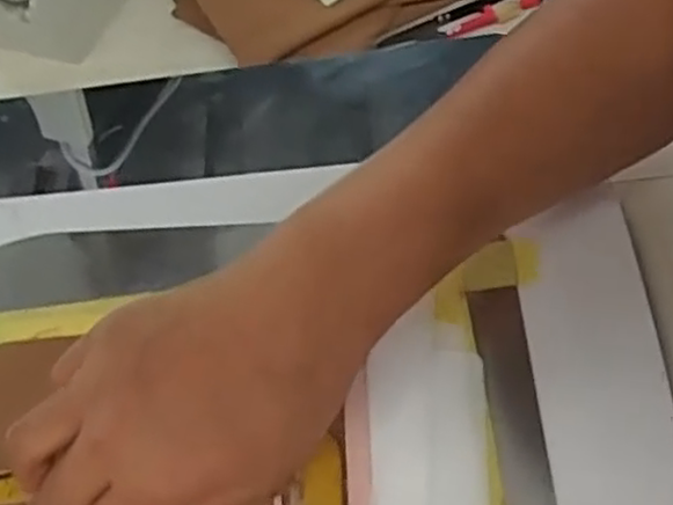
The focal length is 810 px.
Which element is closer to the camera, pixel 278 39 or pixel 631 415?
pixel 631 415

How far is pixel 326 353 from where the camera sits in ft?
0.93

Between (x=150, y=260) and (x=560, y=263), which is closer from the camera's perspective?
(x=560, y=263)

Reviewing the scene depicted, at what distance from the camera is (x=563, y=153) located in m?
0.32

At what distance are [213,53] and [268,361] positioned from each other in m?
0.28

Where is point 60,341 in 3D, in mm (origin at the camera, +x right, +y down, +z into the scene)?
(-126, 42, 393)

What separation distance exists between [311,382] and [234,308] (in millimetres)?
37

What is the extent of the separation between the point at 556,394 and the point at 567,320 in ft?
0.12

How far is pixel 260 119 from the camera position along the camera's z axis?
48.7cm

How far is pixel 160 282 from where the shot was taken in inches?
15.79

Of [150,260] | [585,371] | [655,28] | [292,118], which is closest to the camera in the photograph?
[655,28]

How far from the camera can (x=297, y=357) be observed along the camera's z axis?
282 mm

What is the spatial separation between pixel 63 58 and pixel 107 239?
169 millimetres

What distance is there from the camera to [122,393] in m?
0.28

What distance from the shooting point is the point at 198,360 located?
11.09 inches

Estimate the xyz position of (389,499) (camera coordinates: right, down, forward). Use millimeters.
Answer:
(22, 100, 322)

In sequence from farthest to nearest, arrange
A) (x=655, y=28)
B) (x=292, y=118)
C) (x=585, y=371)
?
(x=292, y=118) > (x=585, y=371) > (x=655, y=28)

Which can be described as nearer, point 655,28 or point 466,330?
point 655,28

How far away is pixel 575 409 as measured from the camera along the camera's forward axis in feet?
1.12

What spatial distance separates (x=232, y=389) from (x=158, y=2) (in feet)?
1.14

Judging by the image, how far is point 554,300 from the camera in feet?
1.19

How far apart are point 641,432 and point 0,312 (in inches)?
12.02

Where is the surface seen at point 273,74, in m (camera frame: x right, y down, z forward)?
(-0.034, -0.100, 0.469)
